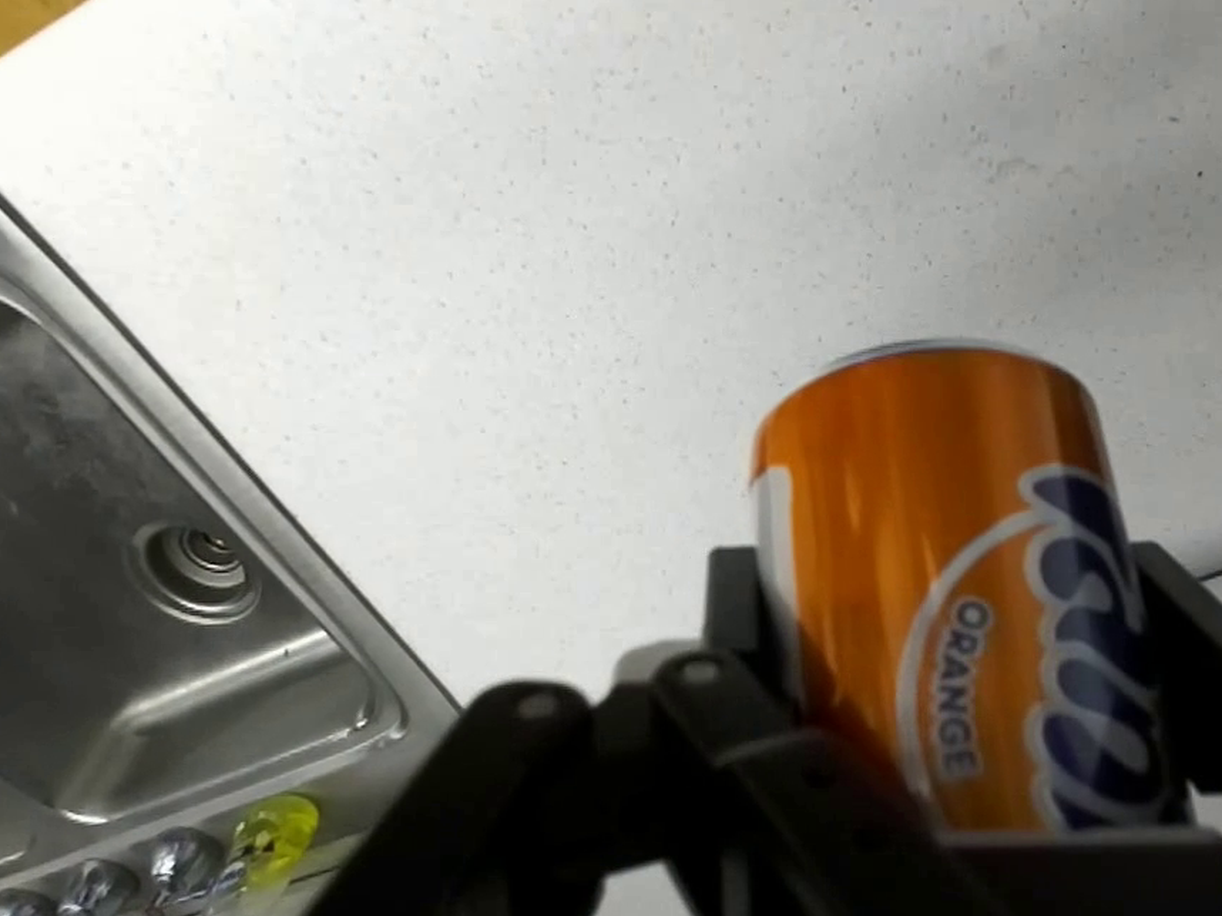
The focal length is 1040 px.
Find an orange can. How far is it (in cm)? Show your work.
Pixel: (942, 542)
Endpoints: (782, 632), (1133, 563)
Apparent span = sqrt((1133 - 782)^2 + (632 - 563)^2) = 358 px
True span: about 4.9 cm
Depth = focal length * true span / apparent span = 1040 * 4.9 / 358 = 14.2 cm
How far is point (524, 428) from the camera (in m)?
0.678
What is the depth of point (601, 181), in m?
0.588
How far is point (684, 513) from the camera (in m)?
0.713
